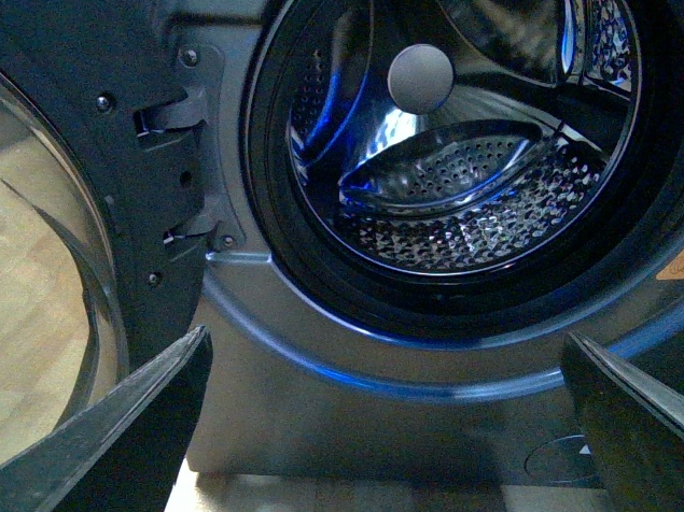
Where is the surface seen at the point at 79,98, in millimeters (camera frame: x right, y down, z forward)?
(-139, -84, 227)

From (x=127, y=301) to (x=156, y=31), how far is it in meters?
0.184

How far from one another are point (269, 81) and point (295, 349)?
10.64 inches

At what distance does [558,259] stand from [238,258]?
13.03 inches

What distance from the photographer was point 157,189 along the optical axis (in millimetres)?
293

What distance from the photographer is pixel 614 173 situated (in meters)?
0.415

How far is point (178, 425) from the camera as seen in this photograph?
0.084 meters

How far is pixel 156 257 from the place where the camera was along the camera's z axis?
310 mm

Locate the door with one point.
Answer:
(63,268)

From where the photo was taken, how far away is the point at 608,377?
81 mm

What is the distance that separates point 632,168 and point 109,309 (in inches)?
17.49

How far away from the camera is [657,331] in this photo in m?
0.427

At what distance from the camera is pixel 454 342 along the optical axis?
1.515ft

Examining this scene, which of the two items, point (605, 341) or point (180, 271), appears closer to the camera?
point (180, 271)

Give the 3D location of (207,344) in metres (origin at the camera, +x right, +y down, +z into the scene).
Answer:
(-0.030, 0.020, 0.096)

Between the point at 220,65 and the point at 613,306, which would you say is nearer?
the point at 220,65

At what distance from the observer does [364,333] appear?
17.77 inches

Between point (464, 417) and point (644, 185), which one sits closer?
point (644, 185)
